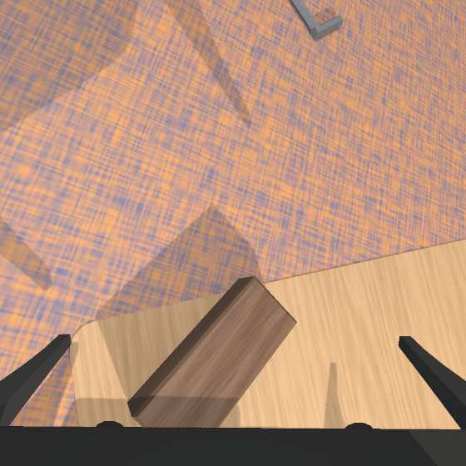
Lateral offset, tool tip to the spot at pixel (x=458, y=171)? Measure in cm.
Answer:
Right 14.3 centimeters
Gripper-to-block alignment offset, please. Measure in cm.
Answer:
Left 0.7 centimeters and down 1.2 centimeters
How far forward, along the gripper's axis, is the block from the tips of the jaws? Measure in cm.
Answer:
0.6 centimeters
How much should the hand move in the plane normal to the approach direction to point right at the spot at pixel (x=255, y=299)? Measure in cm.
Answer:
Right 0.8 centimeters and up 0.4 centimeters
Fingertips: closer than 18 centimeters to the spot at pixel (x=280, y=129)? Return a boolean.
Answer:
True
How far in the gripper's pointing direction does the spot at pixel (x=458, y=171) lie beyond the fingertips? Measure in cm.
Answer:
12.4 centimeters
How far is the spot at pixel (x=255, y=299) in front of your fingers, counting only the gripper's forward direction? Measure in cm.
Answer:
2.0 centimeters
